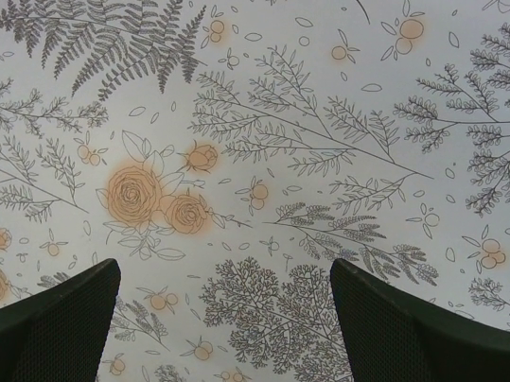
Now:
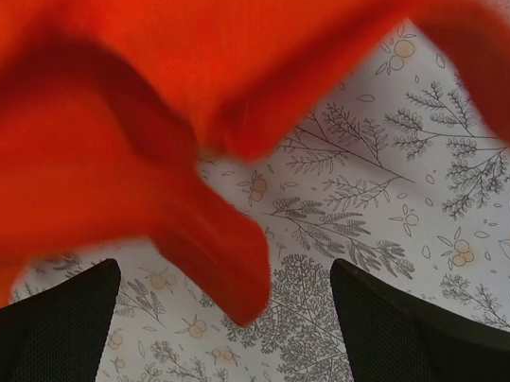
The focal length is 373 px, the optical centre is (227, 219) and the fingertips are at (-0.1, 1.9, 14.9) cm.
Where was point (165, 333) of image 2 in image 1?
[169, 356]
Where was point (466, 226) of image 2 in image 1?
[494, 223]
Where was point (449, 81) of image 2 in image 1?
[466, 61]
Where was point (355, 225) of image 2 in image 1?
[368, 229]
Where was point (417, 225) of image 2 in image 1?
[438, 225]
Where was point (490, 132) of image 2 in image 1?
out of view
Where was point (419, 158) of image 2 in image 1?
[436, 151]
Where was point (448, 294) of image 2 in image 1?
[479, 300]
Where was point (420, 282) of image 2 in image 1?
[445, 288]
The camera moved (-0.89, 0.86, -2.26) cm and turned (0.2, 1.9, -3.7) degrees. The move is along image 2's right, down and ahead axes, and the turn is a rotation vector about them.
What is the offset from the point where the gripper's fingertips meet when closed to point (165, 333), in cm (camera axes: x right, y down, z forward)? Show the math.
In image 1: (169, 356)
Lens distortion: small
With the camera's turn undone = (169, 356) rotated by (-0.2, -1.9, 3.7) degrees = (147, 354)
Disparity in y = 354 − 333 = 21 px
Pixels from centre = 354 − 219 = 135 px
Depth = (focal length × move down − pixels from centre × move ahead) ÷ disparity = (373 × 0.86 − 135 × (-2.26)) ÷ 21 = (320.78 − (-305.1)) ÷ 21 = 625.88 ÷ 21 = 29.8 cm
Right of the camera = (x − centre x) × depth ÷ focal length = (165 − 227) × 29.8 ÷ 373 = -5.0 cm
Down from the camera = (y − centre y) × depth ÷ focal length = (333 − 219) × 29.8 ÷ 373 = 9.1 cm
Offset = (right, down, depth) − fingertips = (-5.0, 9.1, 29.8) − (-0.1, 1.9, 14.9) = (-4.9, 7.2, 14.9) cm
Between the fingers? no
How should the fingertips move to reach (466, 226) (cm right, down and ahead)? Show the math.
In image 1: (494, 223)
Lens distortion: small
With the camera's turn undone = (494, 223) rotated by (-0.2, -1.9, 3.7) degrees = (475, 241)
Disparity in y = 241 − 226 = 15 px
Pixels from centre = 241 − 219 = 22 px
Depth = (focal length × move down − pixels from centre × move ahead) ÷ disparity = (373 × 0.86 − 22 × (-2.26)) ÷ 15 = (320.78 − (-49.72)) ÷ 15 = 370.5 ÷ 15 = 24.7 cm
Right of the camera ≈ 16.0 cm
Down from the camera ≈ 0.4 cm
Offset = (right, down, depth) − fingertips = (16.0, 0.4, 24.7) − (-0.1, 1.9, 14.9) = (16.1, -1.5, 9.8) cm
Between the fingers? no
